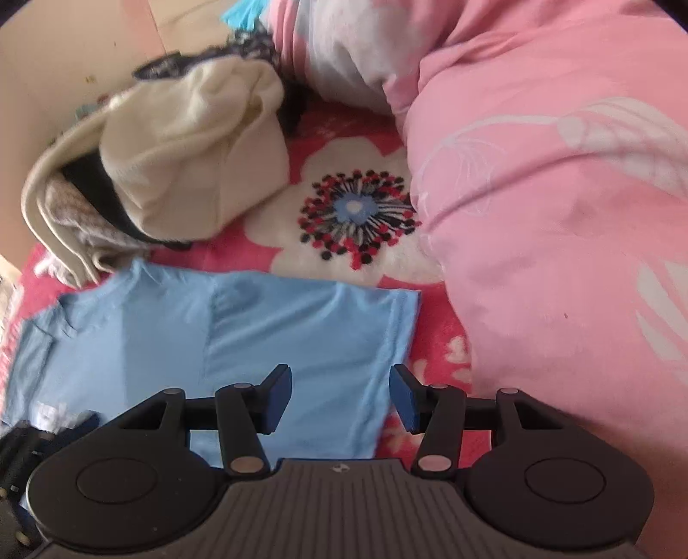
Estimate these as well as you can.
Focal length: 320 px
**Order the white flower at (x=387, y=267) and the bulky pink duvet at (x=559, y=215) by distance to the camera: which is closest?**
bulky pink duvet

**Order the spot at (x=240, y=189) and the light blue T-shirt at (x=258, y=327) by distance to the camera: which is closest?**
light blue T-shirt at (x=258, y=327)

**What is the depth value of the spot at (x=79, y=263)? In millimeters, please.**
344

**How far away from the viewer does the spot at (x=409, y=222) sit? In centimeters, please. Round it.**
28

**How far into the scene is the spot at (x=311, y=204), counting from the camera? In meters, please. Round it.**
0.32

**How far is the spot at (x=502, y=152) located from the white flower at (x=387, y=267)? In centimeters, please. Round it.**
16

